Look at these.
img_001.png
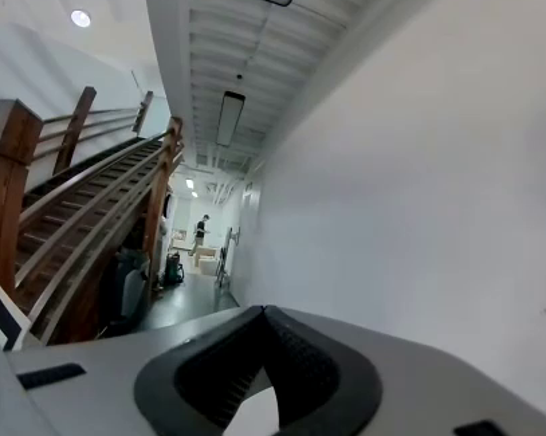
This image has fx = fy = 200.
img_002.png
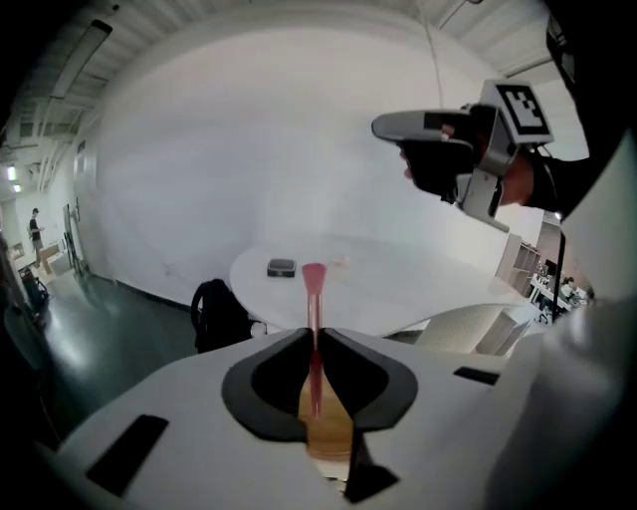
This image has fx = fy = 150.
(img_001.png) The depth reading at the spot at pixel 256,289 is 2.0 metres.
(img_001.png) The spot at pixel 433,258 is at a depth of 0.5 metres.
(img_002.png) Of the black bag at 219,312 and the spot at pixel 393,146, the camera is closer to the spot at pixel 393,146.
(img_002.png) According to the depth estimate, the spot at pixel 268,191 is 0.7 metres from the camera.
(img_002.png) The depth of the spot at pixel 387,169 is 0.6 metres.
